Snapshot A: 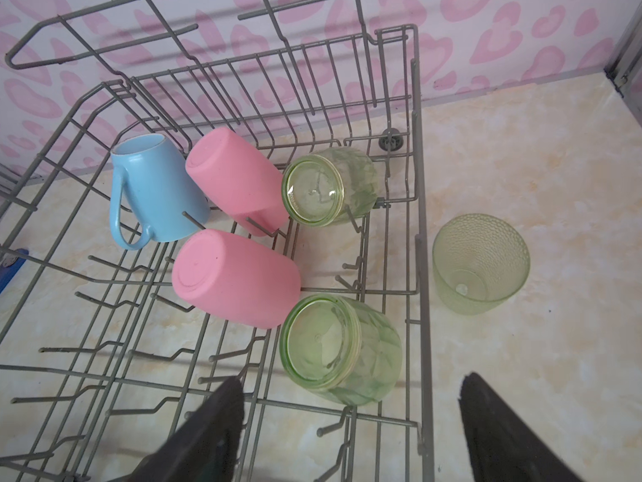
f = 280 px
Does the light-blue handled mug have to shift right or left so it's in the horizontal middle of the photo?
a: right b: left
a: right
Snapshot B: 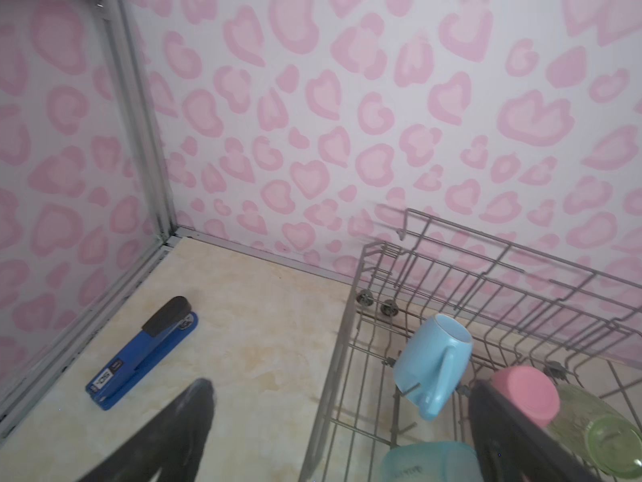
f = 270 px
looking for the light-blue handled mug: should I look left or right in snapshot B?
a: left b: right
b: right
